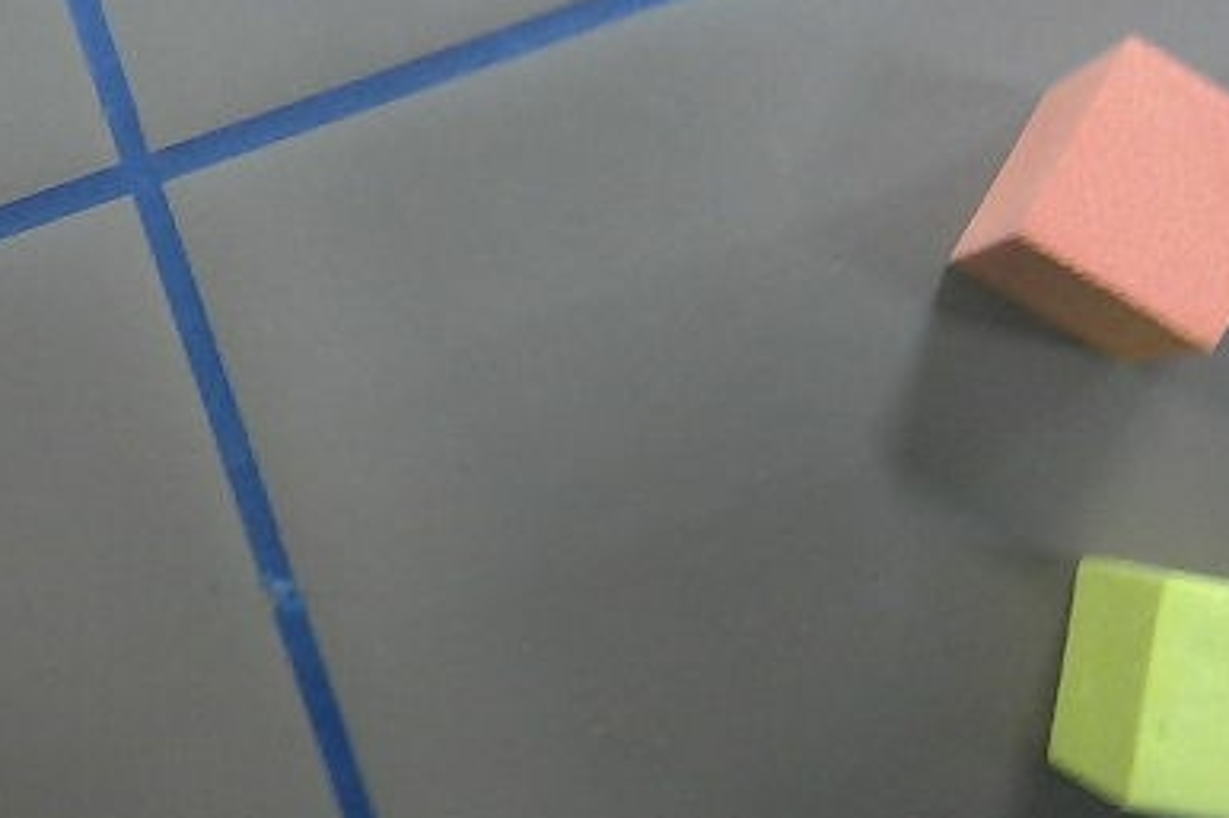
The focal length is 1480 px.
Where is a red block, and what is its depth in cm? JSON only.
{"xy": [1144, 198], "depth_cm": 38.5}
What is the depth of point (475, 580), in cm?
44.2
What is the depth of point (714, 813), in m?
0.438
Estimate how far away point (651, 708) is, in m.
0.439
